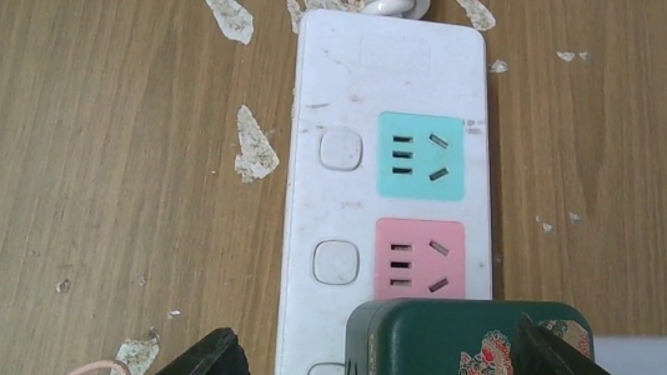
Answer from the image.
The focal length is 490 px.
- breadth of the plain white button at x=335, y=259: 1.5 cm
